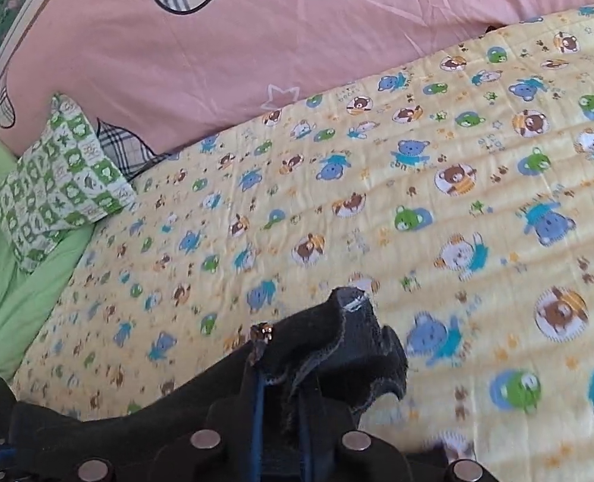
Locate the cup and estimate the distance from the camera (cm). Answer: I can't tell, because I don't see any cup.
